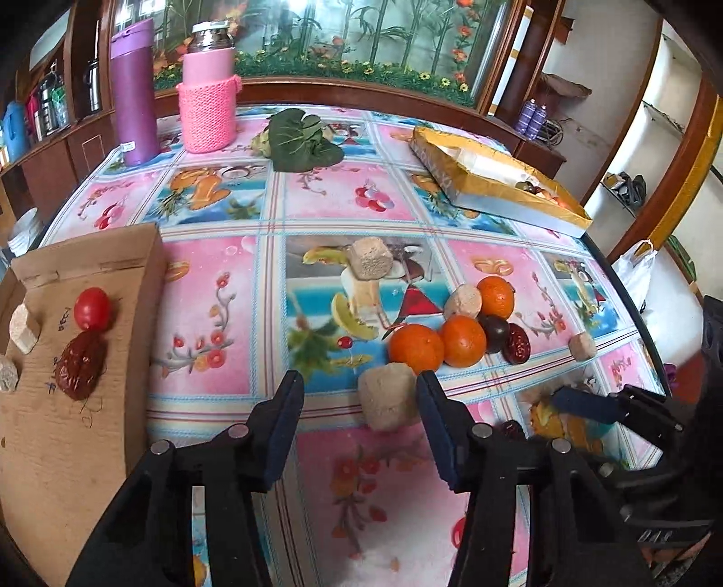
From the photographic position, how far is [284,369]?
0.490 feet

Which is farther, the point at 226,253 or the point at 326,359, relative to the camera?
the point at 226,253

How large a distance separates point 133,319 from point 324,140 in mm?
339

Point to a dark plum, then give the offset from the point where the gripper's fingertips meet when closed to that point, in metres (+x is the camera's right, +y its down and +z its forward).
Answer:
(495, 333), offset (0.090, -0.015, 0.038)

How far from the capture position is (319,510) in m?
0.11

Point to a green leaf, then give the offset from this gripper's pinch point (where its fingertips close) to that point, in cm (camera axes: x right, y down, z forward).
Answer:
(301, 142), offset (-6.7, -21.8, 14.3)

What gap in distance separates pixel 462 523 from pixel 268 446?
120mm

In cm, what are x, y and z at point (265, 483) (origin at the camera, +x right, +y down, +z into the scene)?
(-2.6, 4.9, 6.1)

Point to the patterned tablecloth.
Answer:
(362, 203)

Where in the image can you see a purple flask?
(133, 90)

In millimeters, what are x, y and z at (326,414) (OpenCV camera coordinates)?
(-18, 59, 139)

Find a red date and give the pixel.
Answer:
(518, 343)

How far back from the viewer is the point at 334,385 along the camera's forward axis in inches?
5.89

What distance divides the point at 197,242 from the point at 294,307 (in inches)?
4.08

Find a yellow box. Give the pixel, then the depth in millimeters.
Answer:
(497, 199), 284 millimeters

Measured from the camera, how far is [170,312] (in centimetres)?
15.3

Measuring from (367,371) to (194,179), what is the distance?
0.28 meters

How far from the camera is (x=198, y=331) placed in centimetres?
15.1

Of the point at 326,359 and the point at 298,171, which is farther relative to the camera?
the point at 298,171

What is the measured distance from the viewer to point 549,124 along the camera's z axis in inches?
40.77

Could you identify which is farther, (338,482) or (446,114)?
(446,114)

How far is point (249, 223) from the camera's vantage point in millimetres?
215

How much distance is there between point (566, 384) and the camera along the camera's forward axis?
0.18 m
